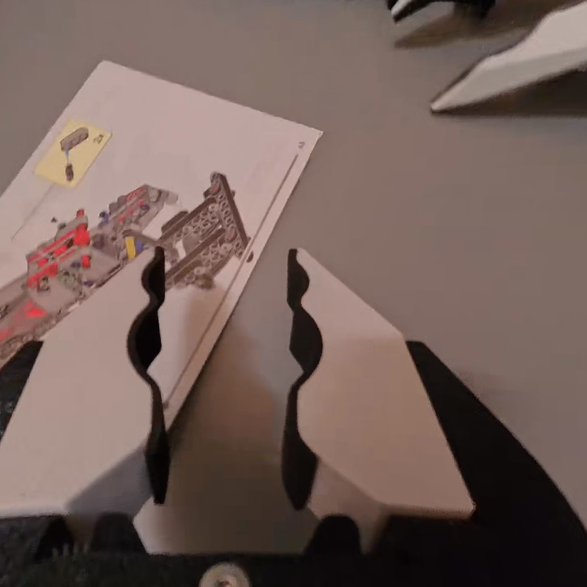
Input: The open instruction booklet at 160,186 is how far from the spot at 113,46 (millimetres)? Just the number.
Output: 97
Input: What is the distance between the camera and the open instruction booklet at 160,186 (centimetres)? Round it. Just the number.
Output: 20
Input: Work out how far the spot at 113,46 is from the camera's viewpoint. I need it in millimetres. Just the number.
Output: 225
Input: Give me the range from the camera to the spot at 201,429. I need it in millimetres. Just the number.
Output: 160
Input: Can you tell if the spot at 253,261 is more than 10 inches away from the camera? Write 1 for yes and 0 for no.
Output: 0
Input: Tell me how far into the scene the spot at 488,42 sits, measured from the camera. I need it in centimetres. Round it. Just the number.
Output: 24
